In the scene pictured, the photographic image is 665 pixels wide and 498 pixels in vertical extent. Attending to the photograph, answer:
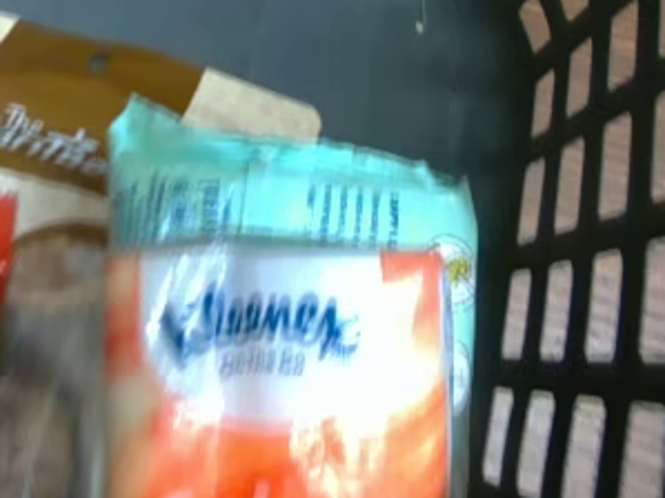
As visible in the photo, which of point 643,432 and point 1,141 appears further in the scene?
point 1,141

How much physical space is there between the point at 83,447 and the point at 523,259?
0.145 meters

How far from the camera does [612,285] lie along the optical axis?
7.08 inches

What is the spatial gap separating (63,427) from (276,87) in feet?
0.433

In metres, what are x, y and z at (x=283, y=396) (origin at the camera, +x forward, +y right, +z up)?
(0.105, -0.007, -0.021)

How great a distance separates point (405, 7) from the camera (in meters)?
0.264

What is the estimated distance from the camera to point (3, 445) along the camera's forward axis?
20.2 centimetres

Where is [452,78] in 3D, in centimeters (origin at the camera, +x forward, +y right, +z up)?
(26.2, 4.3, 6.2)

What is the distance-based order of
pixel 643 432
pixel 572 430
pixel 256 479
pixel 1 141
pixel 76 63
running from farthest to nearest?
pixel 76 63 → pixel 1 141 → pixel 572 430 → pixel 643 432 → pixel 256 479

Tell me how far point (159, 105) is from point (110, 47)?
32 millimetres

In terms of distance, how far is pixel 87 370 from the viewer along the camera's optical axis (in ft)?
0.705

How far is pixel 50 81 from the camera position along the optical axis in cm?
23.3

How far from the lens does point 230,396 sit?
0.344ft

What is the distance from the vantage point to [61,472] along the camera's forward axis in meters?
0.205

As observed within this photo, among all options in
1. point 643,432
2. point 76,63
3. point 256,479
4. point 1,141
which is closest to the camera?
point 256,479

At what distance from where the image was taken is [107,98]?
234 mm

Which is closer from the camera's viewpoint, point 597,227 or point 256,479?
point 256,479

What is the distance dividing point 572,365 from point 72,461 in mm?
141

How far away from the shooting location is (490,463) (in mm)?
219

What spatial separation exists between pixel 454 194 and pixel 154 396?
0.068m

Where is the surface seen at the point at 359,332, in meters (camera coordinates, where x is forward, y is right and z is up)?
(0.107, 0.004, -0.012)

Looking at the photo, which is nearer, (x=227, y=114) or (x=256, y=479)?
(x=256, y=479)

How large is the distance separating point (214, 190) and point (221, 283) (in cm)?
2.7
